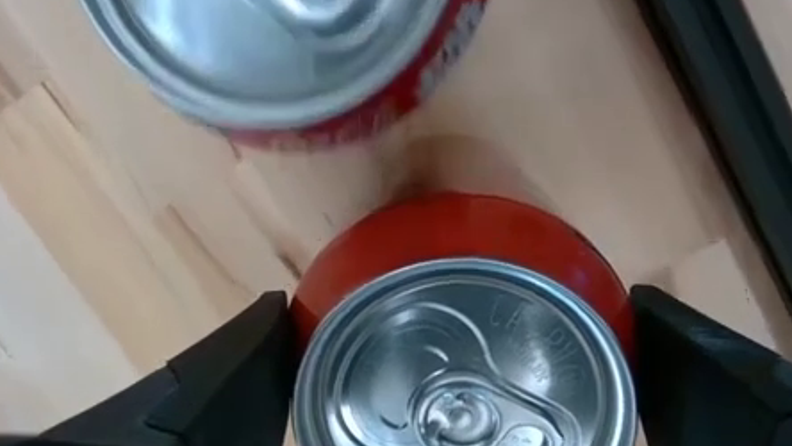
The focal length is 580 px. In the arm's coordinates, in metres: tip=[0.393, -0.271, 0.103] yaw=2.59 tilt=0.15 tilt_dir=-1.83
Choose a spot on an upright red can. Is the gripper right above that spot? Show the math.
Upright red can: pixel (459, 379)
Going straight down, the gripper lands at: (442, 323)
Gap right in the picture ~ 0.001 m
Gap up in the picture ~ 0.002 m
Picture right, in the arm's axes = (cos(yaw), sin(yaw)) = (cos(2.59), sin(2.59)) = (-0.852, 0.524)
Picture up, in the arm's axes = (-sin(yaw), cos(yaw)) = (-0.524, -0.852)
Move = gap right * picture right + gap up * picture up = 0.001 * (-0.852, 0.524) + 0.002 * (-0.524, -0.852) = (-0.002, -0.001) m
Goal = tip + move = (0.393, -0.271) + (-0.002, -0.001) = (0.391, -0.272) m
Length of the move = sqrt((-0.002)**2 + (-0.001)**2) = 0.002 m
Lined up (within 0.02 m)? 0.002 < 0.02, so yes
